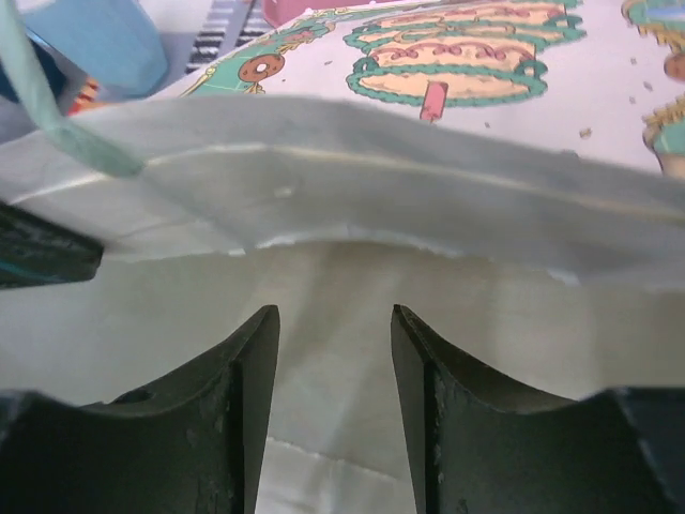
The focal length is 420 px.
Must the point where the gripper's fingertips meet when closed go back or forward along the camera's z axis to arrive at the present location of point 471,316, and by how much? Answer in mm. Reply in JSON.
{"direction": "forward", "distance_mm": 114}

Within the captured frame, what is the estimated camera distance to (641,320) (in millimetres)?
239

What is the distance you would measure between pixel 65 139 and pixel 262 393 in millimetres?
83

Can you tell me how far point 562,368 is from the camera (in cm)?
24.1

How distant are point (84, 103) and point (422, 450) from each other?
463 mm

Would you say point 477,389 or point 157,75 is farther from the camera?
point 157,75

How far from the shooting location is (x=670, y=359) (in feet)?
0.755

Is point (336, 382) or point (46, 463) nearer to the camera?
point (46, 463)

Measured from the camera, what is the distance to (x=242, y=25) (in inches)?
15.71

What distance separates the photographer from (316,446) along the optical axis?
26.0 centimetres

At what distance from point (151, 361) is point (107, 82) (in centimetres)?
25.6

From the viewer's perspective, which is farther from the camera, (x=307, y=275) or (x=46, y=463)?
(x=307, y=275)

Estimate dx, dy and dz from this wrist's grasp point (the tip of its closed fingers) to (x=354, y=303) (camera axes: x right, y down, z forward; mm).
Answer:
(11, 10, 135)

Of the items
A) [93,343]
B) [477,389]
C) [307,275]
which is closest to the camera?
[477,389]

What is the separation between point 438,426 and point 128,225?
0.074 m

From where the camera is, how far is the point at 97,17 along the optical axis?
324 mm

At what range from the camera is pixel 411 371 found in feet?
0.362

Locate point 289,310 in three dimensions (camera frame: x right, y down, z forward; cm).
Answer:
(-3.6, 3.7, 29.5)

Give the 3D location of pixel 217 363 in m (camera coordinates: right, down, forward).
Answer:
(-0.028, 0.024, 0.094)

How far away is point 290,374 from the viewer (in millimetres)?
279

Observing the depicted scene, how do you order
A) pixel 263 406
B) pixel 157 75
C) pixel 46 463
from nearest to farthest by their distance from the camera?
pixel 46 463, pixel 263 406, pixel 157 75

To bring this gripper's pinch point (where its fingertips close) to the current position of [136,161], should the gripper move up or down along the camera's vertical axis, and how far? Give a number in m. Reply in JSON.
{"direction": "up", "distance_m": 0.036}

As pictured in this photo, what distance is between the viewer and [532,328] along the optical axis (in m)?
0.252

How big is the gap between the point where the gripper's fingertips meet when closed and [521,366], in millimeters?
153

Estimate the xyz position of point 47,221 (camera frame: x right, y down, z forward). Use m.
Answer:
(-0.054, -0.007, 0.076)

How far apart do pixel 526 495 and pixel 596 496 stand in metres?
0.016
